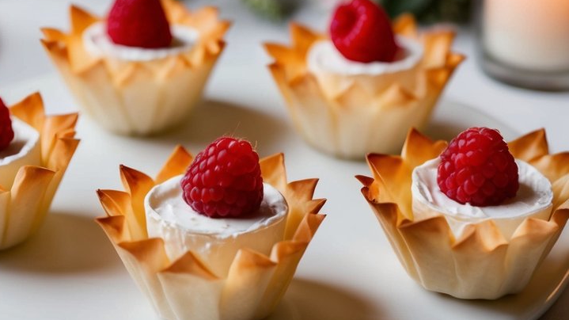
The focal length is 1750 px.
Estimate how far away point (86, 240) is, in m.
0.528
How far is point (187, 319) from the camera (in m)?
0.486
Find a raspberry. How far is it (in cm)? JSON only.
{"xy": [225, 180], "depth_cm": 48.6}
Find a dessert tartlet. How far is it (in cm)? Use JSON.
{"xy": [213, 234], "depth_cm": 48.3}
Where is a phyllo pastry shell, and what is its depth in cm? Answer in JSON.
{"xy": [188, 272], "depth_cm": 47.3}
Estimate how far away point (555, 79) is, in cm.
63.3
